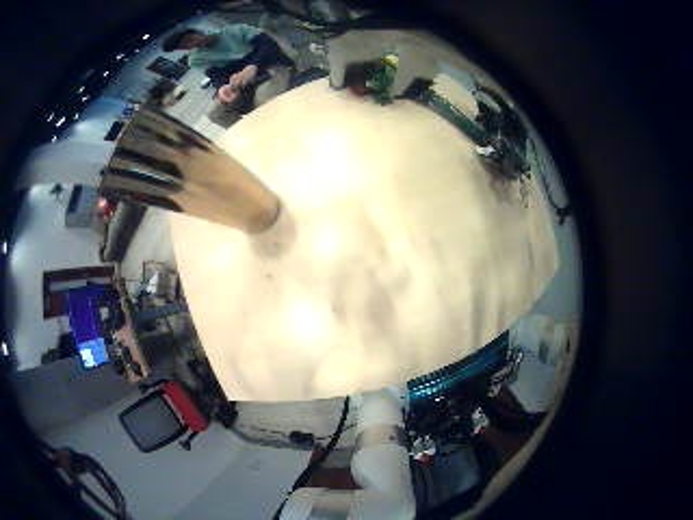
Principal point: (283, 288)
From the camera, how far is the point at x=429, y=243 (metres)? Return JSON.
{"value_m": 0.213}
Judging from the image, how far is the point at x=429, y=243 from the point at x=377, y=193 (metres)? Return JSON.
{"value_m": 0.125}
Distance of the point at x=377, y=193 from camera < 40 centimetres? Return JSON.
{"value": true}
